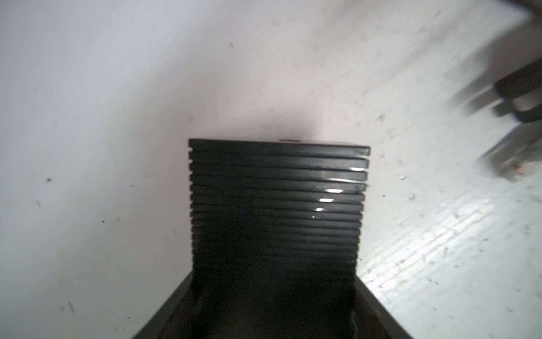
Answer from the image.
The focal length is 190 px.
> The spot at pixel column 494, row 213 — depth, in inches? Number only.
4.1
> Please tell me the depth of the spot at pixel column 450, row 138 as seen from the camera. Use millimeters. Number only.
110
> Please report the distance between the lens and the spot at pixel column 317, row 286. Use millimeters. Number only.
73
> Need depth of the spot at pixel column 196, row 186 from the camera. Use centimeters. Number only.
7.2
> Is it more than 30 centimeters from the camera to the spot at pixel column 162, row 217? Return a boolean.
false
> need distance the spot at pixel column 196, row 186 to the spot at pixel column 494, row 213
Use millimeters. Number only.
156
